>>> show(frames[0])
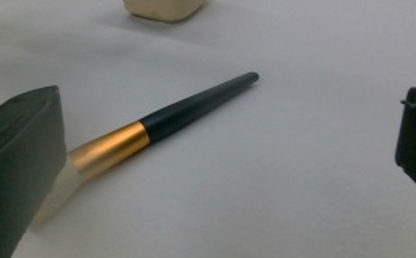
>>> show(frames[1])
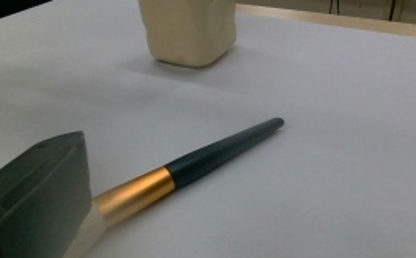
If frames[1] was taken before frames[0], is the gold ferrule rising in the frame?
yes
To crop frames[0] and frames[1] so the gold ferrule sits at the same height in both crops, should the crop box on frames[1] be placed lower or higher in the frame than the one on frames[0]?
lower
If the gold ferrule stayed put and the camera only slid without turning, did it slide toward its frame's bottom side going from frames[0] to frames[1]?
no
